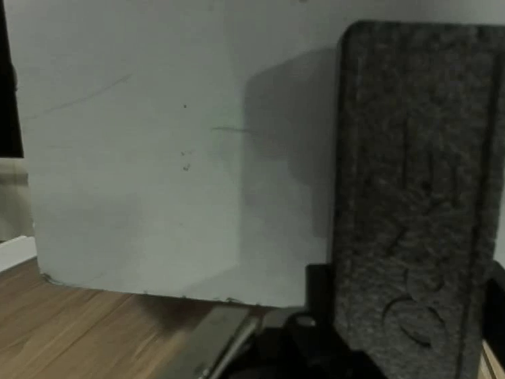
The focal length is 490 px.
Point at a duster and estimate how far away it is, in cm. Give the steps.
Position in the image: (421, 169)
Opposite edges: (334, 209), (499, 215)
Apparent size = √((499 - 334)² + (215 - 209)²) = 165 px
True size ≈ 5.0 cm
Distance from the camera = focal length × true size / apparent size = 490 × 5.0 / 165 = 14.8 cm
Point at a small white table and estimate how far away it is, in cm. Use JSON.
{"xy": [125, 203], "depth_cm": 20.7}
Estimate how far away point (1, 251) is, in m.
1.216
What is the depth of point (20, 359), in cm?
73.8
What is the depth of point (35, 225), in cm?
21.7
